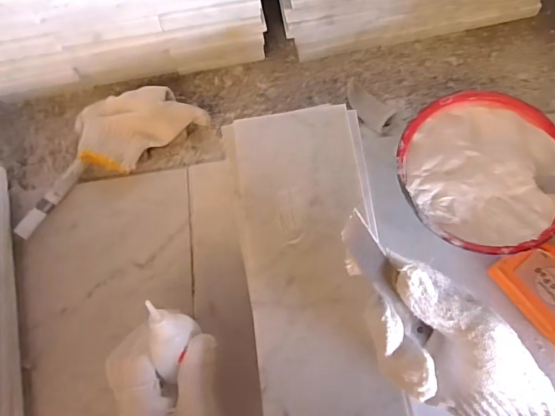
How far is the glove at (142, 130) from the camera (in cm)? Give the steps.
Endpoints: (76, 159), (175, 98)
Actual size: about 12.6 cm
Size in pixels = sqrt((175 - 76)^2 + (159 - 98)^2) = 116 px
Focal length: about 440 px
Distance from the camera = focal length * actual size / size in pixels = 440 * 12.6 / 116 = 47.8 cm
